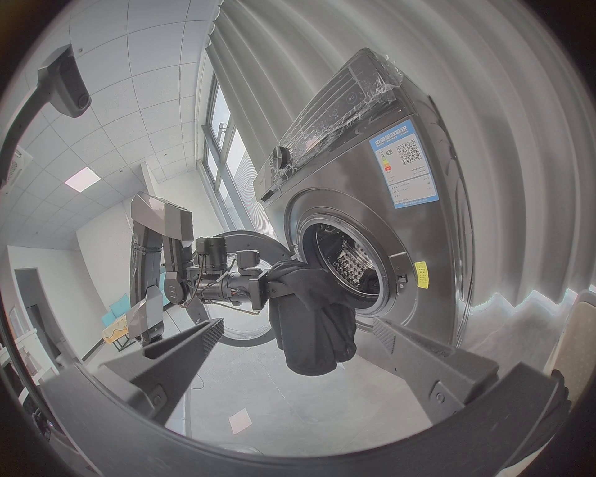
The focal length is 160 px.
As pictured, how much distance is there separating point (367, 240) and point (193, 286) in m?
0.344

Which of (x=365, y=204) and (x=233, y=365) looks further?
(x=233, y=365)

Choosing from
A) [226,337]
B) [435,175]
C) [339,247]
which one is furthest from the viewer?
[339,247]

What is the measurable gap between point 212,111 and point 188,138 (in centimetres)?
87.7

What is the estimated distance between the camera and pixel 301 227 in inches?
19.09

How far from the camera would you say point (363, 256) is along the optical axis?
674mm

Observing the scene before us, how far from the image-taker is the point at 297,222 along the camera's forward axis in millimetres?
499

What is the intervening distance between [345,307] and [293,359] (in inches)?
5.39

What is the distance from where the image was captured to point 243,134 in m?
1.199

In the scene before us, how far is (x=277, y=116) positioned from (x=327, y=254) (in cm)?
88.7

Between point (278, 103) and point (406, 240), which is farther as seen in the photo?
point (278, 103)

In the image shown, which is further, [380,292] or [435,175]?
[380,292]

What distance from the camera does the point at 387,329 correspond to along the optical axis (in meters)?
0.076

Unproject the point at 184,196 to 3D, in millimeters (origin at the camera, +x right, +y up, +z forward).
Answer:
(-2714, 1001, 3327)

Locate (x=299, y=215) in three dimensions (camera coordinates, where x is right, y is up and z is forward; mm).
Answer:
(3, 66, 474)

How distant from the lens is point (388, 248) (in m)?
0.272

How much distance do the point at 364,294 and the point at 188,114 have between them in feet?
10.988

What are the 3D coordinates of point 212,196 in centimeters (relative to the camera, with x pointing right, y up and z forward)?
(-199.8, 99.4, 346.0)

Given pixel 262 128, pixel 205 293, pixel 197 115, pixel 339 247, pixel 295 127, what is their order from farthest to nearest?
pixel 197 115 > pixel 262 128 > pixel 339 247 > pixel 295 127 > pixel 205 293

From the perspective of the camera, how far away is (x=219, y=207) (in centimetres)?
350.6

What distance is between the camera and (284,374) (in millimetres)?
627

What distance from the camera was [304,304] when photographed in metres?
0.255

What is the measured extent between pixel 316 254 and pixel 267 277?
13.20 inches
